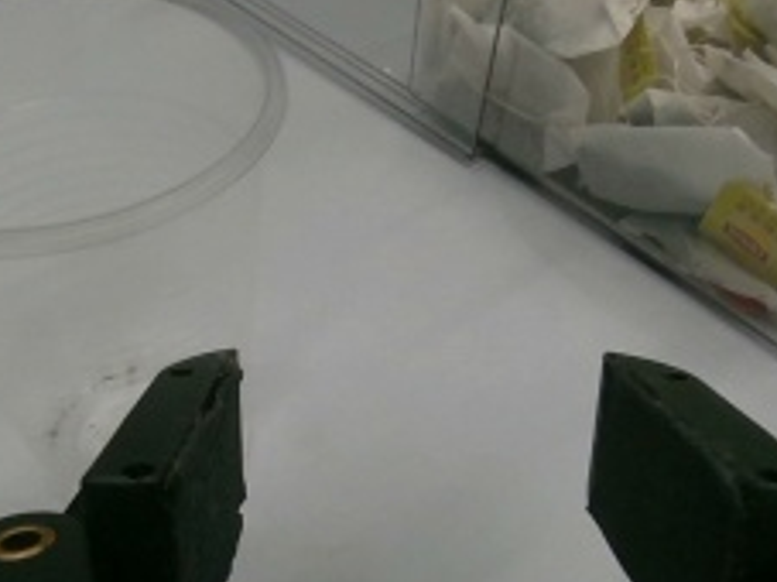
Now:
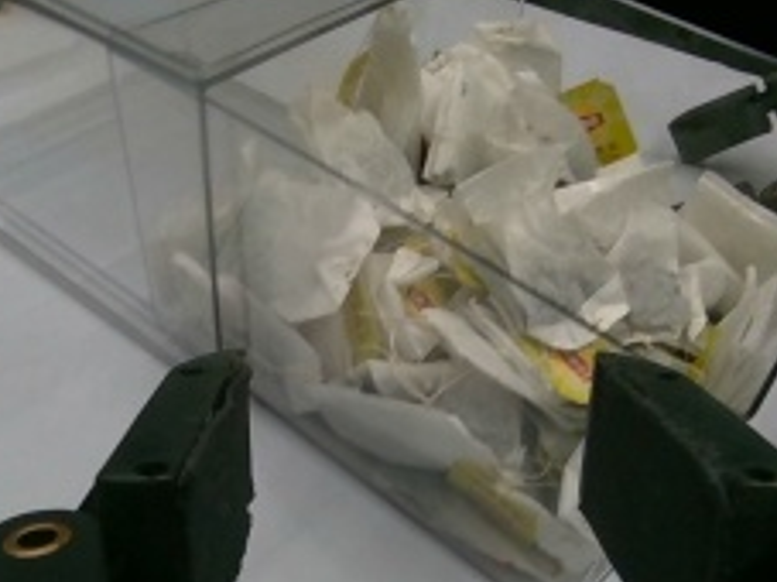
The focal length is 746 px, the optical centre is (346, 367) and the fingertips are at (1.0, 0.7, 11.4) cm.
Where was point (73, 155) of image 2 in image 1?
out of view
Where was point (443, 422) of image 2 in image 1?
[723, 138]
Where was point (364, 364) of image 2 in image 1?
[642, 95]
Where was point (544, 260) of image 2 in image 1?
out of view
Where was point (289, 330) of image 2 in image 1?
[563, 69]
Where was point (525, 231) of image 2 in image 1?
out of view
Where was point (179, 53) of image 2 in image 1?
out of view
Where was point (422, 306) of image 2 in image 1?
[705, 43]
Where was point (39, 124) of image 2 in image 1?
out of view
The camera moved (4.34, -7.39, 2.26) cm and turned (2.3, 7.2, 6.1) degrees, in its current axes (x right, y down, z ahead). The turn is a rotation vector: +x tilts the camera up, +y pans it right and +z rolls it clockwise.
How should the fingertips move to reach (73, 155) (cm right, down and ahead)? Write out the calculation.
Match in image 1: out of view, so can't triangulate
Depth by eye ≈ 21.9 cm
Right of the camera = (x − centre x) × depth / focal length = (73 − 346) × 21.9 / 746 = -8.0 cm
Down from the camera = (y − centre y) × depth / focal length = (155 − 367) × 21.9 / 746 = -6.2 cm
From the fingertips = (right, down, depth) − fingertips = (-8.0, -6.2, 21.9) − (1.0, 0.7, 11.4) = (-9.0, -6.9, 10.5) cm
Is that point where the fingertips would close? no
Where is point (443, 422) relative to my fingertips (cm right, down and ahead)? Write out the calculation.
Match in image 1: (723, 138)
Lens distortion: small
Without the rotation = (723, 138) rotated by (-2.3, -7.2, -6.1) degrees = (586, 150)
Disparity in y = 150 − 422 = -272 px
Pixels from centre = 150 − 367 = -217 px
Depth = (focal length × move down − pixels from centre × move ahead) / disparity = (746 × (-7.39) − (-217) × 2.26) / (-272) = (-5512.94 − (-490.42)) / (-272) = -5022.52 / (-272) = 18.5 cm
Right of the camera = (x − centre x) × depth / focal length = (443 − 346) × 18.5 / 746 = 2.4 cm
Down from the camera = (y − centre y) × depth / focal length = (422 − 367) × 18.5 / 746 = 1.4 cm
From the fingertips = (right, down, depth) − fingertips = (2.4, 1.4, 18.5) − (1.0, 0.7, 11.4) = (1.4, 0.7, 7.1) cm
Is that point where the fingertips would close? no
